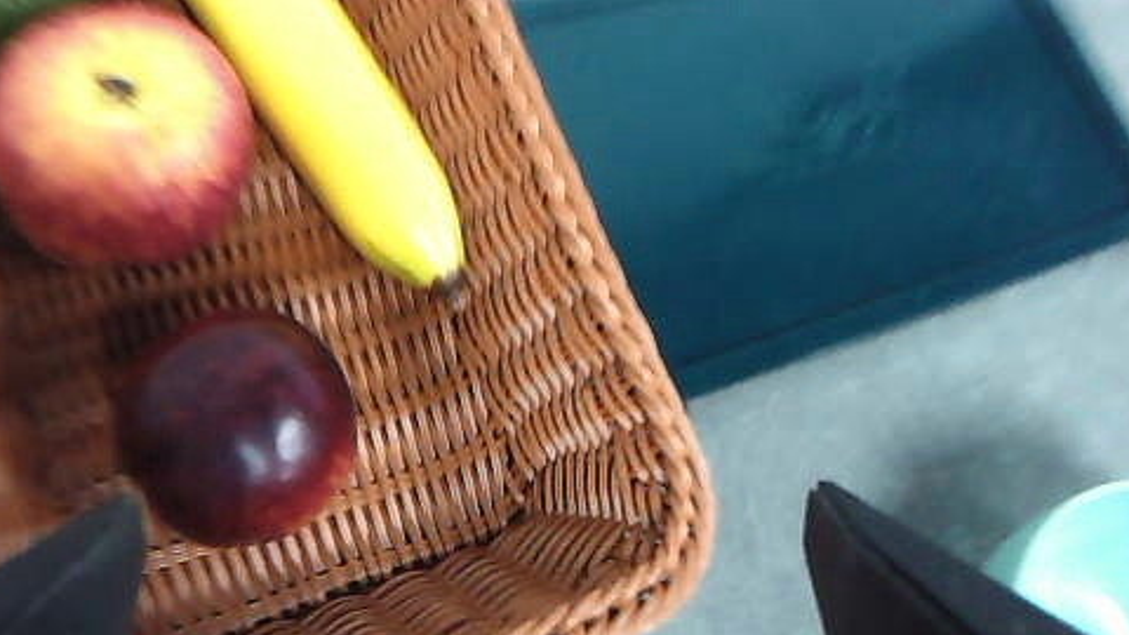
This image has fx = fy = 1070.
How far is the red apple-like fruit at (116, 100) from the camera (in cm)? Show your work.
True span ≈ 6.8 cm
Edges: (116, 3), (116, 259)
Span in the image = 259 - 3 = 256 px
Distance from the camera = focal length * true span / span in the image = 1070 * 6.8 / 256 = 28.4 cm
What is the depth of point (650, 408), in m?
0.291
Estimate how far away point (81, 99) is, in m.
0.266
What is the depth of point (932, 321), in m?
0.402
